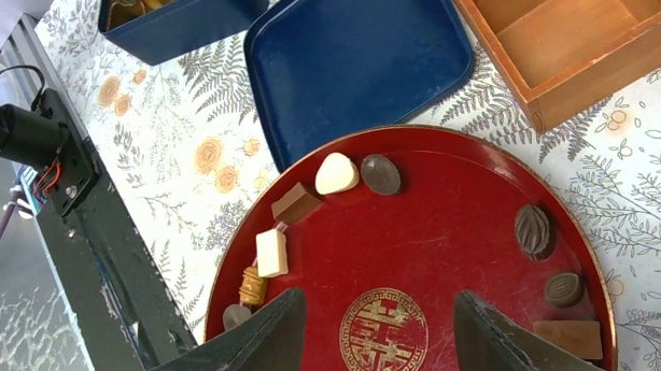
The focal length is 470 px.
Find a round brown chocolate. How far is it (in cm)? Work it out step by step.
Pixel: (381, 176)
Endpoints: (364, 159), (398, 192)
Span in the image = √((398 - 364)² + (192 - 159)²) = 47 px
Physical span ≈ 3.5 cm
Depth = focal length × physical span / span in the image = 470 × 3.5 / 47 = 35.0 cm
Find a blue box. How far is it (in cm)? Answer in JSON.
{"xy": [216, 12], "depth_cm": 44.4}
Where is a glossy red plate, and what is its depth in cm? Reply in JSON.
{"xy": [388, 254], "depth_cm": 34.3}
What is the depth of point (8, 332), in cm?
55.2
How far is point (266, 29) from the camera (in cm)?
45.5
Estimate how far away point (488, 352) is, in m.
0.101
